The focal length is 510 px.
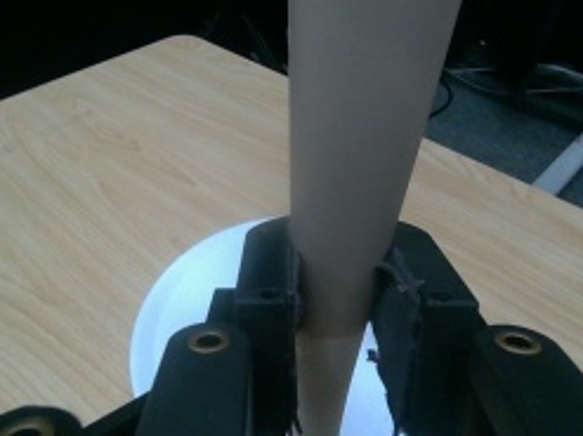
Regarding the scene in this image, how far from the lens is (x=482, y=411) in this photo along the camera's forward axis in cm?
7.1

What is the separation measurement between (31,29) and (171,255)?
105.9 centimetres

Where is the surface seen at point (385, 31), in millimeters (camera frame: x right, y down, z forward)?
(11, -22, 63)

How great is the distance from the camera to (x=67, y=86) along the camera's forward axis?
53.4cm

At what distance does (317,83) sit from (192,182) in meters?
0.365

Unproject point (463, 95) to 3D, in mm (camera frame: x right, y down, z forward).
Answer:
(604, -429, 1828)

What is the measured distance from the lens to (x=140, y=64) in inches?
22.67

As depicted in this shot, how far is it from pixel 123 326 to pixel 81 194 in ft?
0.463

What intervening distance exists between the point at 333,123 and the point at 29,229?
1.184ft

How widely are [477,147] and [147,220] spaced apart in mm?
1395

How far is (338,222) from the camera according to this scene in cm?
8.2

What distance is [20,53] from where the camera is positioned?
46.47 inches

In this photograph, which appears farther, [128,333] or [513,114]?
[513,114]

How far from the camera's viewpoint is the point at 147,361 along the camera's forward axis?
282 mm

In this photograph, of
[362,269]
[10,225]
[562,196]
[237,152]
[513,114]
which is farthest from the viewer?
[513,114]

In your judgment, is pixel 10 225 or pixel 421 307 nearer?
pixel 421 307

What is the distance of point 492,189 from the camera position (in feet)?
1.427

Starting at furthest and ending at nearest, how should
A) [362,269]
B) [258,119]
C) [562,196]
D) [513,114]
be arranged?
[513,114] > [562,196] > [258,119] > [362,269]

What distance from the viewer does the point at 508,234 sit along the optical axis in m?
0.394

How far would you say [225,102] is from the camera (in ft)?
1.721

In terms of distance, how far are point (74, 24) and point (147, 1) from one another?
0.694ft

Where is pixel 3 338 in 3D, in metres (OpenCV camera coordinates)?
(-0.173, 0.073, 0.301)

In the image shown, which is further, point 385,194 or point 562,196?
point 562,196
